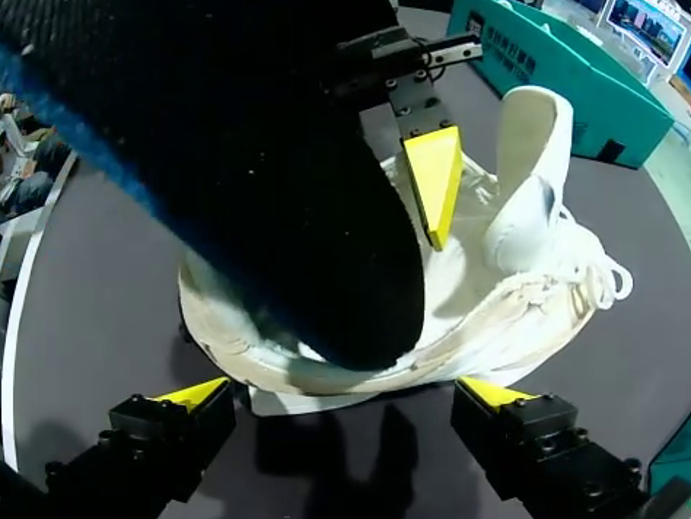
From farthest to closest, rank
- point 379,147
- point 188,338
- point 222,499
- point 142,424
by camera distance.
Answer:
point 379,147
point 188,338
point 222,499
point 142,424

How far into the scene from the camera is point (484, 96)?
37.9 cm

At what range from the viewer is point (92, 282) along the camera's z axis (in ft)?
0.673

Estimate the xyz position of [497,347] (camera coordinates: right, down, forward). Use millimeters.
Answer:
(79, 45, 142)

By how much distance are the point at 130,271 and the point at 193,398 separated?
18.3 cm

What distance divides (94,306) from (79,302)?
0.022 metres

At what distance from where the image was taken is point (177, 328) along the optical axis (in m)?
0.193

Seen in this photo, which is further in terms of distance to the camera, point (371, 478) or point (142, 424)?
point (371, 478)

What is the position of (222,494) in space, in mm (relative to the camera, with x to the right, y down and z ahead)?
(-77, 147, 141)

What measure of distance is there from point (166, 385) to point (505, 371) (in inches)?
8.74

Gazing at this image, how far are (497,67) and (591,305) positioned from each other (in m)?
0.400

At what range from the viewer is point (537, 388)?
0.185 m

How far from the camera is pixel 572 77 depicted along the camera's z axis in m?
0.240

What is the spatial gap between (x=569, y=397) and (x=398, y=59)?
25.9 cm

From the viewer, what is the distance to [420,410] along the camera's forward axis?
178 millimetres

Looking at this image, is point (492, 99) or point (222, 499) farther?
point (492, 99)

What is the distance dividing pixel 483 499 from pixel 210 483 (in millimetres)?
180

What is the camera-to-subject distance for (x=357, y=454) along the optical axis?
16.2 cm

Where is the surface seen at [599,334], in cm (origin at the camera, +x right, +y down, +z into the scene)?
(23.5, 6.5, 20.7)

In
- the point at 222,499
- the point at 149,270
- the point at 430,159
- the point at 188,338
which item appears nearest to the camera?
the point at 430,159

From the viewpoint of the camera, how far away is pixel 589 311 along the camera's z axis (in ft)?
0.519

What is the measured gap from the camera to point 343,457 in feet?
0.528

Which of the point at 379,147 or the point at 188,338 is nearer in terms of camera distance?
the point at 188,338
